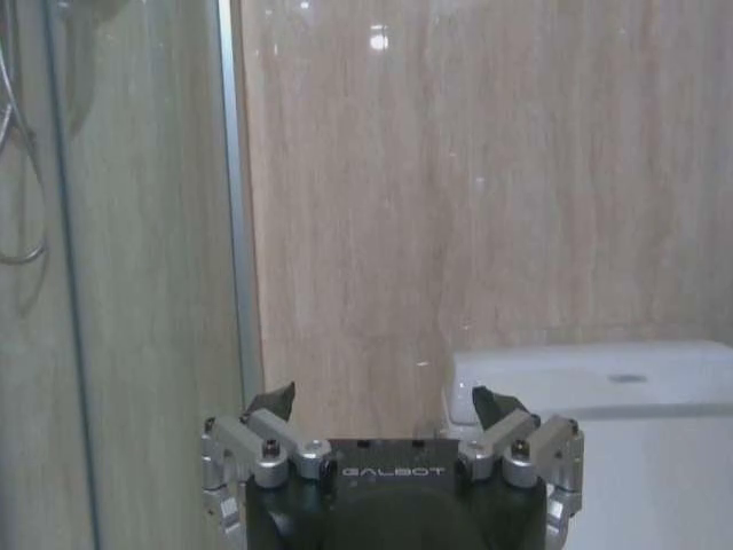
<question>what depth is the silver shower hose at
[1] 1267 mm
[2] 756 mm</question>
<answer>2</answer>
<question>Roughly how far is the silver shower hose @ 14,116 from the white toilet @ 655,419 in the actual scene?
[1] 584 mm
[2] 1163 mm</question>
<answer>2</answer>
